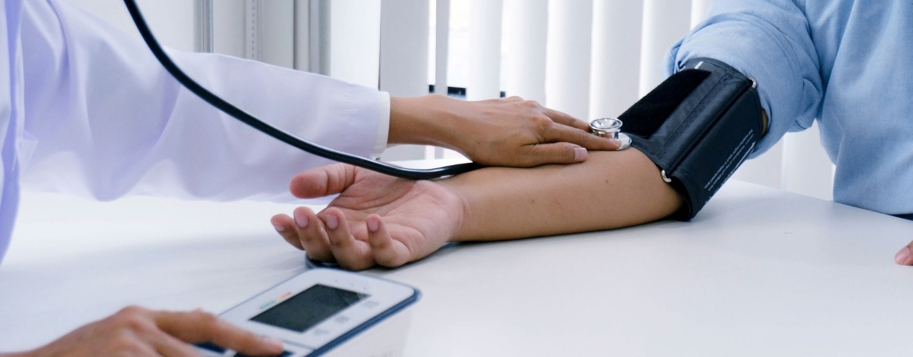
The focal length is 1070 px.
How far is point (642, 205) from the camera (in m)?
0.878
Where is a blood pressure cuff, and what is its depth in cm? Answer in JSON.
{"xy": [697, 128], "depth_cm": 90.9}
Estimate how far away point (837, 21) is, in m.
1.017
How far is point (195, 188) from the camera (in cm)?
85.6
